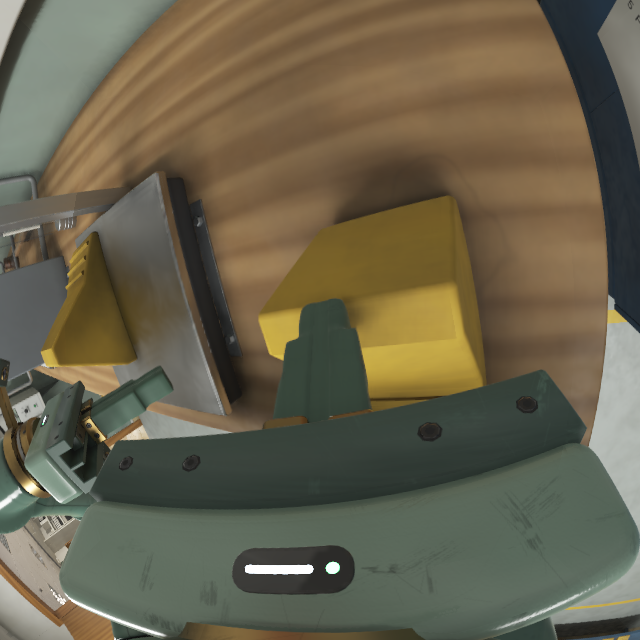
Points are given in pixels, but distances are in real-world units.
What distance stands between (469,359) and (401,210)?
11.3 cm

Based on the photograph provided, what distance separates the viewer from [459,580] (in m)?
0.031

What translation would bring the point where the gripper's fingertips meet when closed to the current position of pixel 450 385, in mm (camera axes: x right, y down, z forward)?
(91, 48, 65)

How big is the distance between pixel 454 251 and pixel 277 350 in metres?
0.108

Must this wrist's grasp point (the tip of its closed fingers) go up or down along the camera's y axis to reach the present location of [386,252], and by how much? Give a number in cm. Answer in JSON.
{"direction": "up", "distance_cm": 3.6}

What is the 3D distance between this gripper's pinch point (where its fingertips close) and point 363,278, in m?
0.028

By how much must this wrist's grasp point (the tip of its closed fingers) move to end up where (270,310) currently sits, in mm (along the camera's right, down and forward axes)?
(-30, -5, 25)

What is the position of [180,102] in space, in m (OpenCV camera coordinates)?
(-0.165, -0.257, 0.298)

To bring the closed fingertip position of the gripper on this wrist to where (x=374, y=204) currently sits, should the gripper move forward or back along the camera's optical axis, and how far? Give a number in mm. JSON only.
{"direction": "forward", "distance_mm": 93}

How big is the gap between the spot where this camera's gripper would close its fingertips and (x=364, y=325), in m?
0.018

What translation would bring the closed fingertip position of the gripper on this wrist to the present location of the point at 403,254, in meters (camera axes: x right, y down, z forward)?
(0.040, -0.033, 0.008)

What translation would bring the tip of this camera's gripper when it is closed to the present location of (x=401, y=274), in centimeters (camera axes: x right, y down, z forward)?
(3.5, -2.1, -0.7)

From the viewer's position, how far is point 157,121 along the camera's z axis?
12.72 inches

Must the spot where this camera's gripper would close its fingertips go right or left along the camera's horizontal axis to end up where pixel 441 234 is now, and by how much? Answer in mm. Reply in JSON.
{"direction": "right", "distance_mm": 61}

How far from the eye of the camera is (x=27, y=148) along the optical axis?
0.422m

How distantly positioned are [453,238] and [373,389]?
0.139 m

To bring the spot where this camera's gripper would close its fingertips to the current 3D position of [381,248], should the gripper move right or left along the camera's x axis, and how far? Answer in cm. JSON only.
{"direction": "right", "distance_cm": 3.1}

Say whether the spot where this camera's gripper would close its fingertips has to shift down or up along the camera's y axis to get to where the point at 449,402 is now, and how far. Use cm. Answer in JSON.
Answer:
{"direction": "down", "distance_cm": 1.7}

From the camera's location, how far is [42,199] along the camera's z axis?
10.64 inches

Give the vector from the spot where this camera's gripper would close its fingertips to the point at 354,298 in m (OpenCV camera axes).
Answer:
(0.013, -0.010, -0.003)
